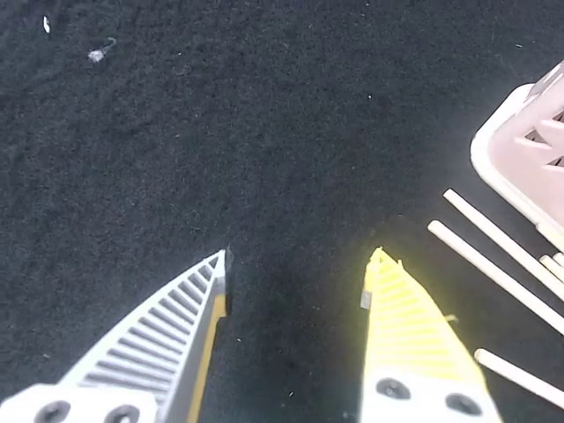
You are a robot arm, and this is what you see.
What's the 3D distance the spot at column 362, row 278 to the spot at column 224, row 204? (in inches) 2.7
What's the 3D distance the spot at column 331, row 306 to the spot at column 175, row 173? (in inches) 3.5
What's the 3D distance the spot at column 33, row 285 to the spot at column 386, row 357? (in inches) 5.2
